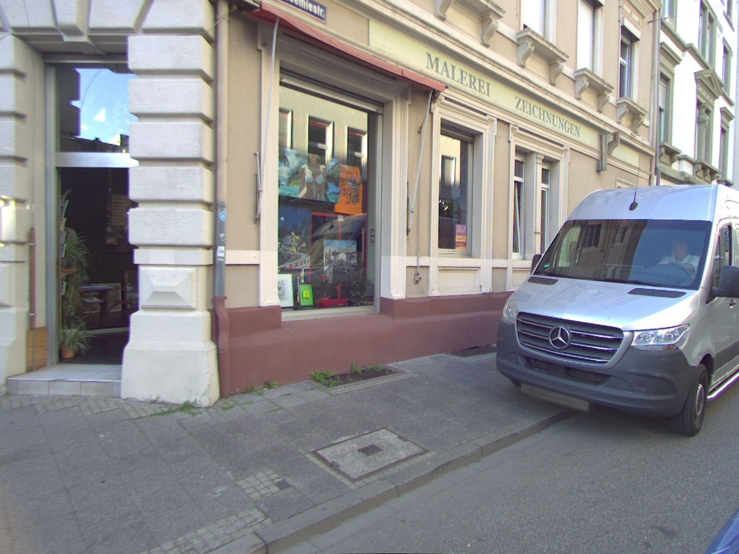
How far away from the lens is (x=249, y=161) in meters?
5.07

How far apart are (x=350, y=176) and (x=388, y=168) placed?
58cm

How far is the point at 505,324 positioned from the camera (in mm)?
4953

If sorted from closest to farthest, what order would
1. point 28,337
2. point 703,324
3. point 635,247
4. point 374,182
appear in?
point 703,324 → point 28,337 → point 635,247 → point 374,182

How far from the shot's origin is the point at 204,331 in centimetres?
469

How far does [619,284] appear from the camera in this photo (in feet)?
14.8

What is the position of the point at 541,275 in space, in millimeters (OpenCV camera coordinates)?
(2019, -20, 5287)

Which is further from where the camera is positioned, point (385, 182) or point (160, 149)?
point (385, 182)

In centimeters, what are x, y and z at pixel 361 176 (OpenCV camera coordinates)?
(-11, -146, 689)

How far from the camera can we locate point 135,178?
464 cm

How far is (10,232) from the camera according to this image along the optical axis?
4.77 metres

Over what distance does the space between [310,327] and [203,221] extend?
5.64 ft

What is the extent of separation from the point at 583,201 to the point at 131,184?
5.28 m

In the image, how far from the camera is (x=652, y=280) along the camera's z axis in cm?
444

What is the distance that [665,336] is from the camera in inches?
163

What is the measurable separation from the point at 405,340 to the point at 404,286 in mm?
753

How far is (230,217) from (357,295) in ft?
8.16

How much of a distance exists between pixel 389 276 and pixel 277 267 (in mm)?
1848

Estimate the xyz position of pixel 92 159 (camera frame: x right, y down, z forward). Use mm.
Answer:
(-3001, -1226, 5136)

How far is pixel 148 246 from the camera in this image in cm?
472

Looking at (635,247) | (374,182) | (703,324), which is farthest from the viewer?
(374,182)

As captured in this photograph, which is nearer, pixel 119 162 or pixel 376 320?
pixel 119 162

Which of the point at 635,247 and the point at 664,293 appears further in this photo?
the point at 635,247
